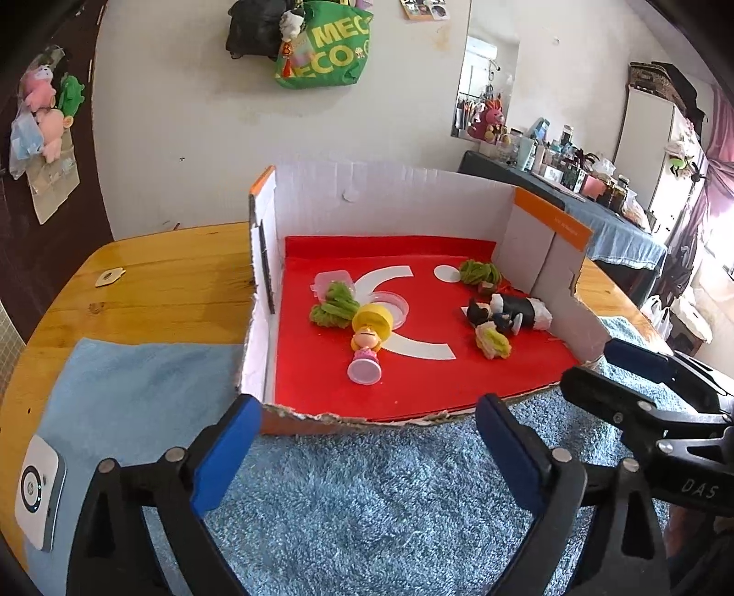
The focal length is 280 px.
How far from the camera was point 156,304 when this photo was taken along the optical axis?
23.9 centimetres

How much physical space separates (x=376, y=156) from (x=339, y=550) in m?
1.312

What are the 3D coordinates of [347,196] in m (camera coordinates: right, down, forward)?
(-0.021, -0.124, 0.269)

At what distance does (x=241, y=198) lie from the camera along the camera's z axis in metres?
1.115

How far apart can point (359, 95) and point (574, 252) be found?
1127 mm

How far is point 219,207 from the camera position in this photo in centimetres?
111.3

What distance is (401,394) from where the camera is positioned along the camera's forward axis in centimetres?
18.1

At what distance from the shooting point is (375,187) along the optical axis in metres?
0.269

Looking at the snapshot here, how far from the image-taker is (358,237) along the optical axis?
11.69 inches

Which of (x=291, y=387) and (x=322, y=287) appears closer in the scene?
(x=291, y=387)

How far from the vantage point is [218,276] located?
0.929 ft

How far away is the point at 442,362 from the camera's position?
0.208 m

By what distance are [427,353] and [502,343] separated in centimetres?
6.3

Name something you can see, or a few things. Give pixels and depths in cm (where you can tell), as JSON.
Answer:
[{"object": "light-blue towel", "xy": [127, 389]}, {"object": "yellow-hatted pink doll", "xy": [368, 339], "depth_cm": 19.8}, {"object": "open cardboard box", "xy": [394, 191], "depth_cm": 27.5}, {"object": "fluffy blue rug", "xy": [391, 504], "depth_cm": 13.3}, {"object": "black-and-white doll", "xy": [510, 311], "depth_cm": 23.8}, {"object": "clear lid", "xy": [394, 309]}]

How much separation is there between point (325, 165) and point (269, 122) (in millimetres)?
1009

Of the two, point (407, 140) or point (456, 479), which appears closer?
point (456, 479)

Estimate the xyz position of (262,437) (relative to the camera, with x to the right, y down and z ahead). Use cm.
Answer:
(-6.5, 7.4, 15.5)

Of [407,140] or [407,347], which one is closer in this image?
[407,347]
